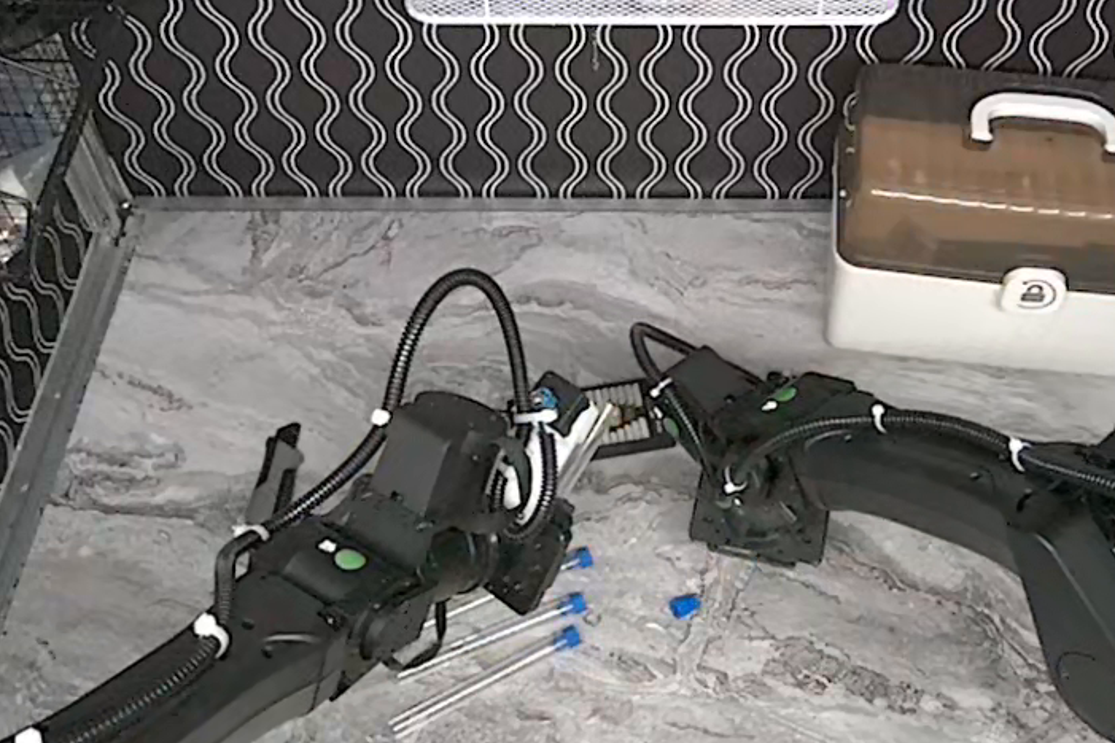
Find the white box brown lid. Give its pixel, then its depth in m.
(982, 218), 0.938 m
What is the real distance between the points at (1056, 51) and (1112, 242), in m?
0.206
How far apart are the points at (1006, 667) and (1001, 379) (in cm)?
28.6
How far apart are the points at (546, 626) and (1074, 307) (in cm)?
50.9
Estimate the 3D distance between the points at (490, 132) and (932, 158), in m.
0.462
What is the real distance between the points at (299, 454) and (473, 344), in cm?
19.4
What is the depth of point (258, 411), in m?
1.073
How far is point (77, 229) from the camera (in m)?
1.233
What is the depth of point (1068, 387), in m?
1.090
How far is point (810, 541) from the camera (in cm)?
88.8
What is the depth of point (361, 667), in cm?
61.7
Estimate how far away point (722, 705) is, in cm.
90.6
